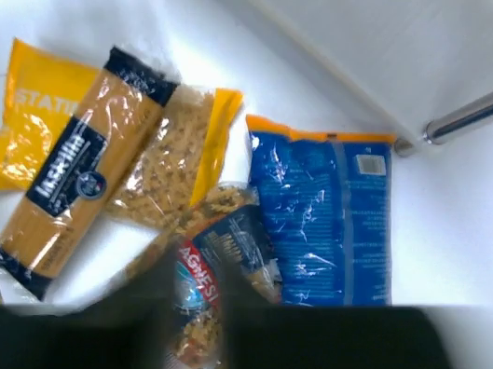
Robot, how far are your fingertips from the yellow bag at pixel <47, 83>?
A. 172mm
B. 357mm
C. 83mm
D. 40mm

B

